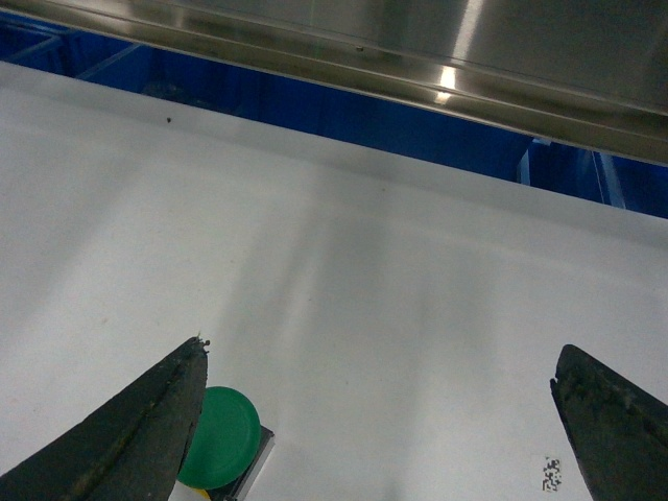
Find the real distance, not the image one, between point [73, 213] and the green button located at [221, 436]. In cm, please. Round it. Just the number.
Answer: 24
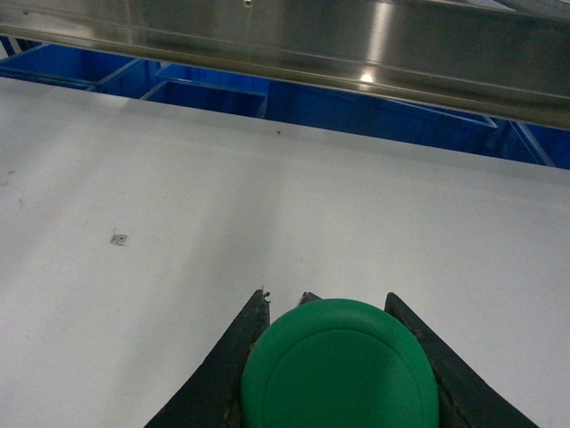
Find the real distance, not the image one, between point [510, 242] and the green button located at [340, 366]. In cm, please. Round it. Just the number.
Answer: 39
